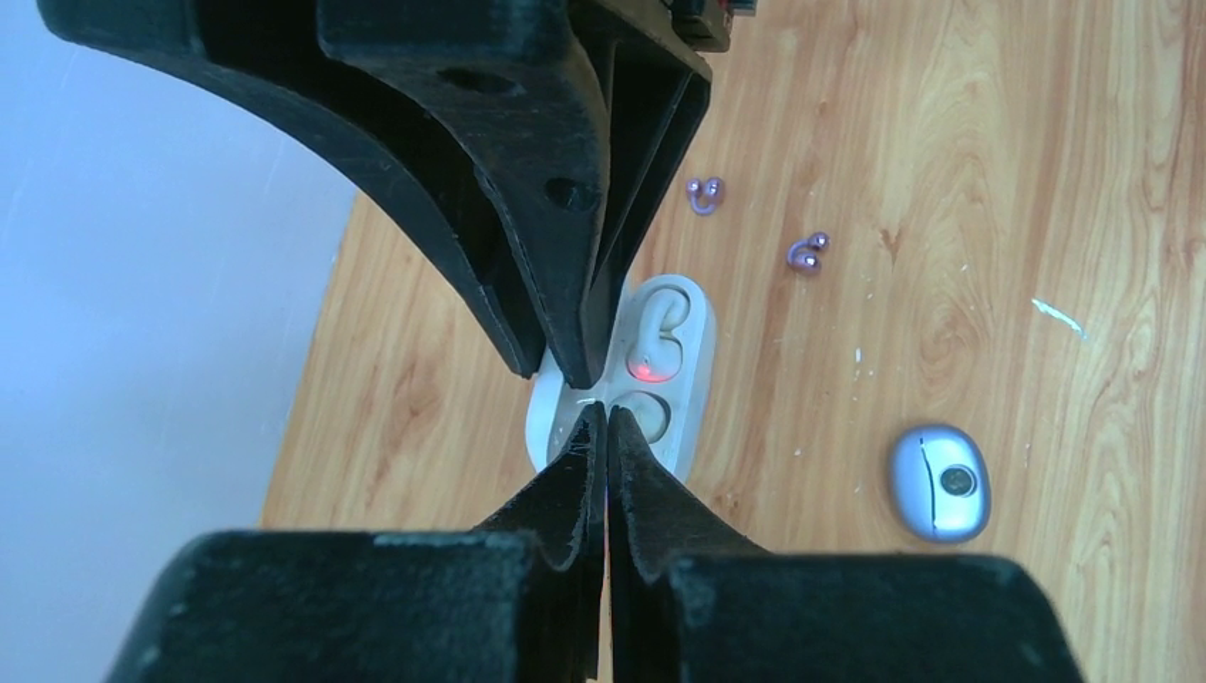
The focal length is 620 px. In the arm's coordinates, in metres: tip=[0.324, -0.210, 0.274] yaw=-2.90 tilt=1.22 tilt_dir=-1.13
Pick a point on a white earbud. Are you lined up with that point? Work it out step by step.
White earbud: pixel (654, 352)
Spot straight below the gripper: (810, 481)
Offset right in the picture ≈ 0.006 m, after correcting for the viewing angle (in raw pixels, the point is left of the landing spot)
Offset up in the picture ≈ 0.020 m
Picture right, in the arm's axes = (cos(yaw), sin(yaw)) = (cos(-2.90), sin(-2.90)) = (-0.971, -0.239)
Picture up, in the arm's axes = (-sin(yaw), cos(yaw)) = (0.239, -0.971)
Move = offset right × picture right + offset up × picture up = 0.006 × (-0.971, -0.239) + 0.020 × (0.239, -0.971) = (-0.001, -0.021) m
Goal = tip + move = (0.324, -0.210) + (-0.001, -0.021) = (0.323, -0.231) m
Length of the move = √((-0.001)² + (-0.021)²) = 0.021 m
Lined up (within 0.02 m)? 0.021 ≥ 0.02, so no
